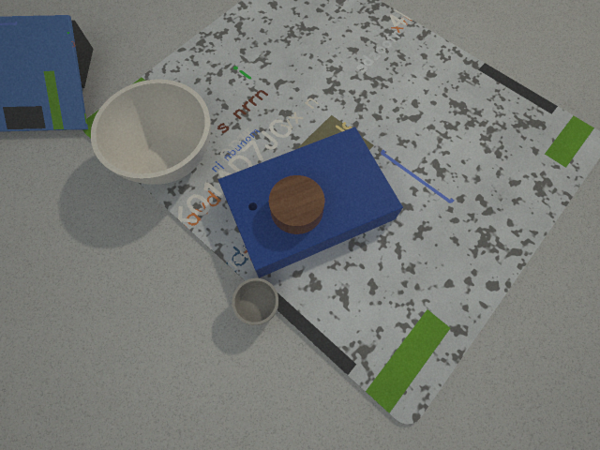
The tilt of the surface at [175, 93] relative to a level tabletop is 77°.
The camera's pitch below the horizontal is 69°.
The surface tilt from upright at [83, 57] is 0°.
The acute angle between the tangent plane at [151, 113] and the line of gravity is 29°.
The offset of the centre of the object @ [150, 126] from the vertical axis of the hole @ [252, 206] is 92 millimeters.
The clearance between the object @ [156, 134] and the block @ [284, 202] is 19 millimeters.
